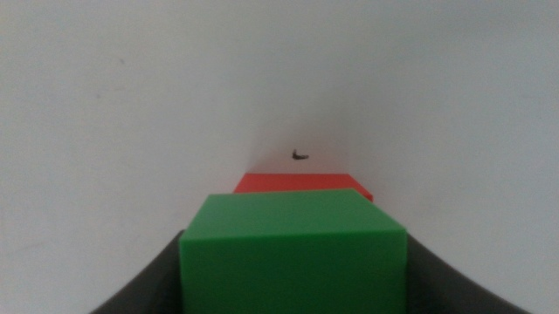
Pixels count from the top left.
[request] Camera distance of the green cube at (292, 249), in cm?
[reply] approximately 8.7 centimetres
[request] Camera distance of the spot at pixel (132, 181), in cm?
[reply] approximately 18.1 centimetres
[request] Camera distance of the spot at pixel (251, 198), in cm?
[reply] approximately 13.3 centimetres
[request] Camera distance of the spot at pixel (520, 263), in cm?
[reply] approximately 18.4 centimetres
[request] Camera distance of the spot at pixel (169, 202), in cm?
[reply] approximately 18.2 centimetres
[request] Camera distance of the spot at pixel (338, 168), in cm?
[reply] approximately 18.1 centimetres
[request] Camera distance of the spot at pixel (192, 294), in cm?
[reply] approximately 8.6 centimetres
[request] What is the depth value of the spot at pixel (487, 287), in cm?
[reply] approximately 18.6 centimetres
